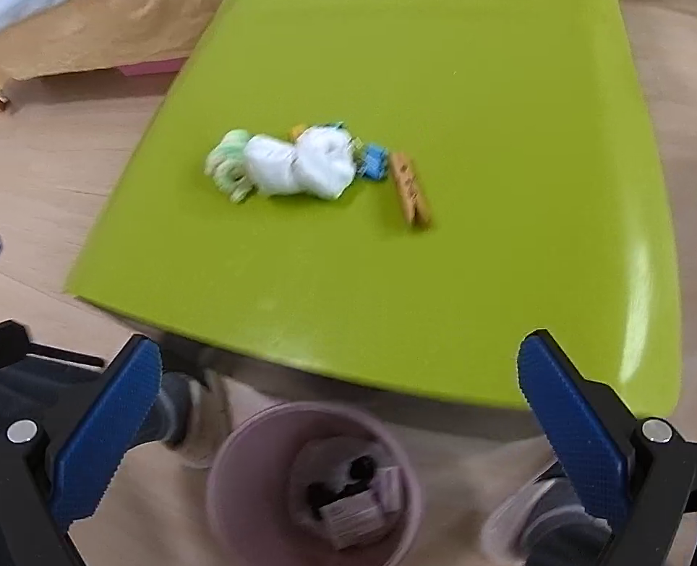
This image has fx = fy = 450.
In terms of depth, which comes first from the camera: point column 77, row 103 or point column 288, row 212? point column 288, row 212
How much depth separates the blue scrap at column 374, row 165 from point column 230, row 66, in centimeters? 9.4
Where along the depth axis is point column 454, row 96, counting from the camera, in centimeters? 32.2
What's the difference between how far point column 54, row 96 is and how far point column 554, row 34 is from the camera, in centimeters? 85.2
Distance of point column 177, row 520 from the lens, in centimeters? 59.9
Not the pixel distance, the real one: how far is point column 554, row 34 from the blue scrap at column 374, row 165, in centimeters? 22.6
